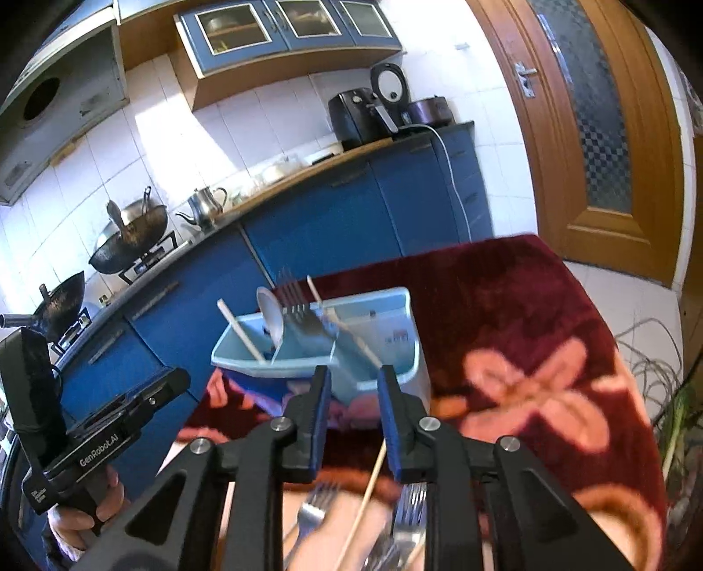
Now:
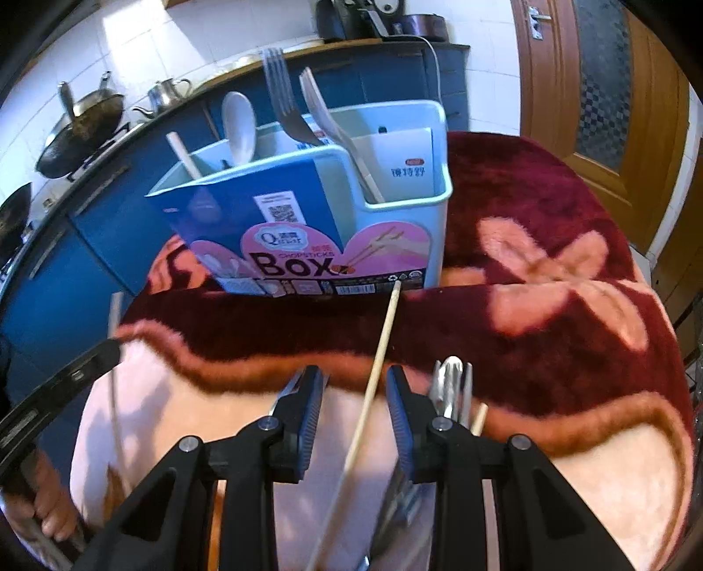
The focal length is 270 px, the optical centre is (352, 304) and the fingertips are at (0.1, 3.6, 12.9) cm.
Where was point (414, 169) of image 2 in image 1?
[401, 336]
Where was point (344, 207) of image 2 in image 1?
[345, 387]
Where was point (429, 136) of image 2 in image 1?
[405, 318]
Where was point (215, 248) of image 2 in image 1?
[263, 399]
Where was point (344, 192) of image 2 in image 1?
[344, 380]
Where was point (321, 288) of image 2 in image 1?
[340, 425]
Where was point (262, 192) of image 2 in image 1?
[290, 378]
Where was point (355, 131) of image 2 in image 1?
[353, 317]
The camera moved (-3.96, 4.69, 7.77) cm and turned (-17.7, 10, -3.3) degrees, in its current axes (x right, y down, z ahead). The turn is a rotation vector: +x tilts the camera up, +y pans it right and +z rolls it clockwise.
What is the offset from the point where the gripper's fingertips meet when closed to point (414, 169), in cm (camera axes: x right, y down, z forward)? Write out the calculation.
In image 1: (401, 336)
Lens distortion: too large to triangulate
Estimated depth ~ 16.0 cm
Right of the camera ~ 4.2 cm
Down from the camera ~ -9.0 cm
Offset = (right, down, depth) - fingertips = (4.2, -9.0, 16.0) - (0.1, 3.6, 12.9) = (4.1, -12.6, 3.1) cm
Is that point where the fingertips would close? no
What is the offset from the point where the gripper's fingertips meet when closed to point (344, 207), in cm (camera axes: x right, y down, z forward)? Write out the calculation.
In image 1: (345, 387)
Lens distortion: too large to triangulate
Estimated depth ~ 12.2 cm
Right of the camera ~ -0.4 cm
Down from the camera ~ -4.6 cm
Offset = (right, down, depth) - fingertips = (-0.4, -4.6, 12.2) - (0.1, 3.6, 12.9) = (-0.5, -8.2, -0.7) cm
Is that point where the fingertips would close? no
